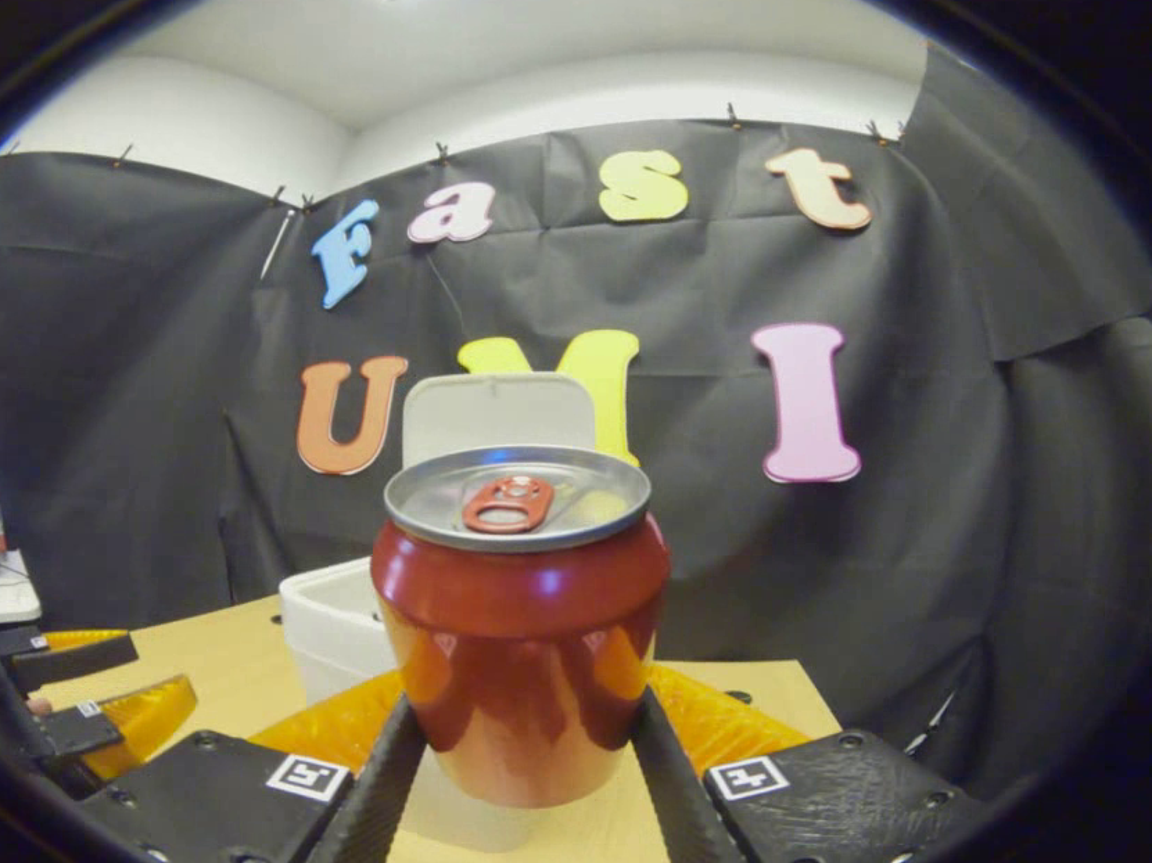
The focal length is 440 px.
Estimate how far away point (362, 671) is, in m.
0.236
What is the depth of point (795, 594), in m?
0.613
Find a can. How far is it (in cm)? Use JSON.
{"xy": [519, 568], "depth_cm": 7.6}
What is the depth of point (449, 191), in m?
0.928
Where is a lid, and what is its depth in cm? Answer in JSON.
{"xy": [512, 499], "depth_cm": 9.2}
